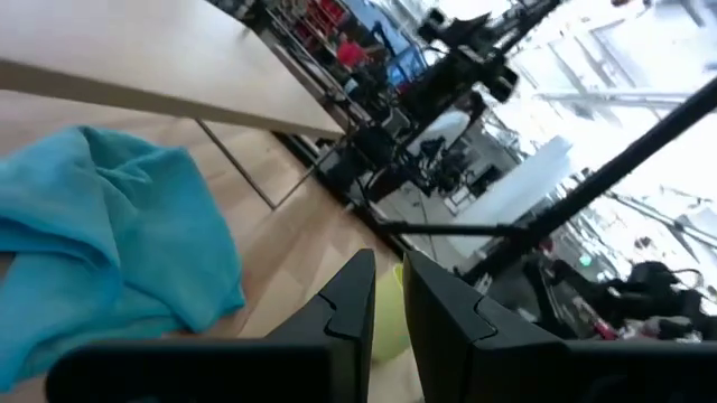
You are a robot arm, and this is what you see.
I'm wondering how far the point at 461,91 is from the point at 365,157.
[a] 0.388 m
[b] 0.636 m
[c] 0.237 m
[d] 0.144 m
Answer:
c
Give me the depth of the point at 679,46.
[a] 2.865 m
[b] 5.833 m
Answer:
a
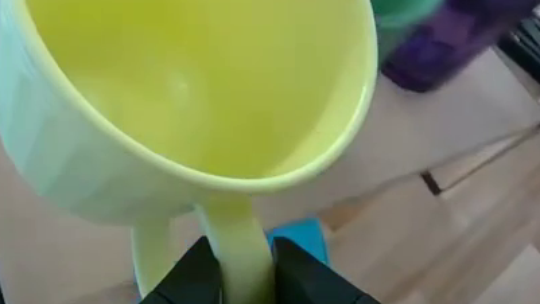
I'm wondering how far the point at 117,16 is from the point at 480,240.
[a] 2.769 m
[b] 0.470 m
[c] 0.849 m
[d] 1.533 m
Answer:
b
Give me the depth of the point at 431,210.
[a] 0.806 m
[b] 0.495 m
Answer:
b
